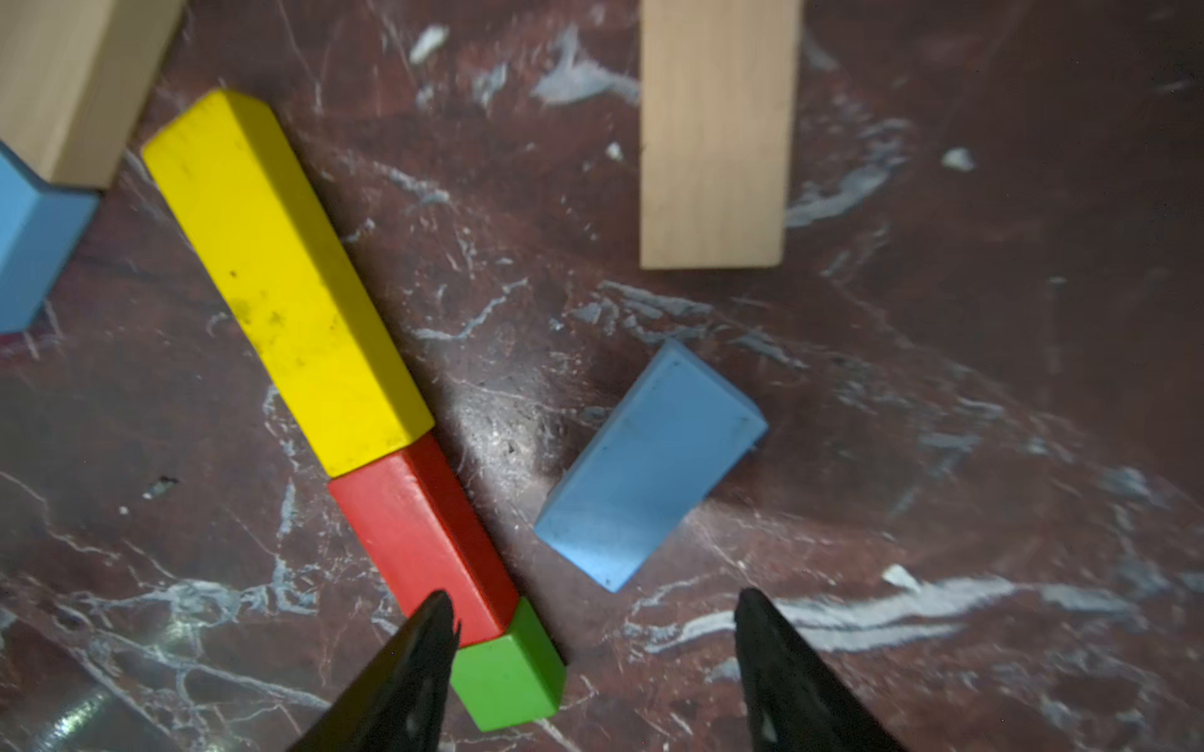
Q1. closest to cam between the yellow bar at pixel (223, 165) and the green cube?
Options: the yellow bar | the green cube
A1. the yellow bar

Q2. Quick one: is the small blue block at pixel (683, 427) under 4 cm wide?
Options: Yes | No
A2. Yes

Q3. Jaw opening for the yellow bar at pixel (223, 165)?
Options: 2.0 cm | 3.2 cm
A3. 3.2 cm

